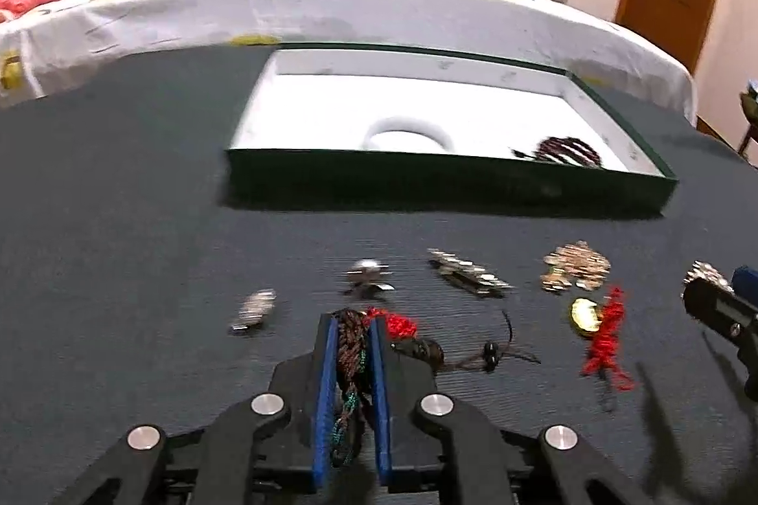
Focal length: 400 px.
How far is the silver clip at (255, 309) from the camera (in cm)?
18.1
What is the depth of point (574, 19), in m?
0.52
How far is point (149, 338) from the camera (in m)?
0.16
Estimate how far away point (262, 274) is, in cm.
19.5
